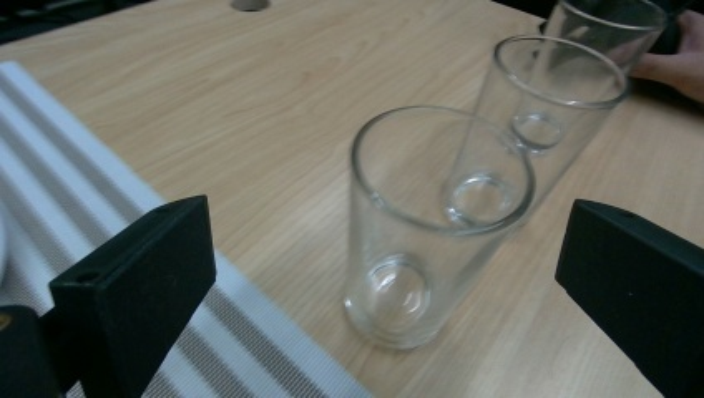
> For this image, determine the depth of point (377, 302).
6.1 in
> What's the straight distance from point (377, 302) over to point (404, 347)?
1.8 in
> When you look at this picture and think about how far things are from the camera, which would you say is nearer, point (236, 372) or point (170, 113)?
Point (236, 372)
> Nearer to camera: point (221, 120), or point (371, 364)?
Point (371, 364)
